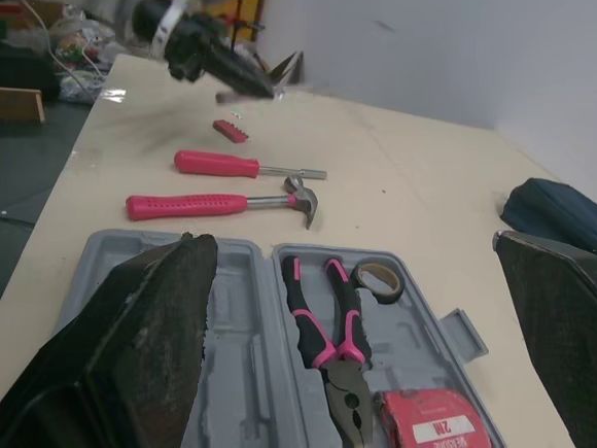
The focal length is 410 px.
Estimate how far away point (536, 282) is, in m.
0.083
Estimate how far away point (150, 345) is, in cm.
6.3
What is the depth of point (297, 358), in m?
0.253
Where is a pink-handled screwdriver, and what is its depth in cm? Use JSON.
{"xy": [190, 161], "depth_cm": 41.8}
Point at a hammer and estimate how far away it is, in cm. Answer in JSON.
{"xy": [142, 207], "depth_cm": 34.3}
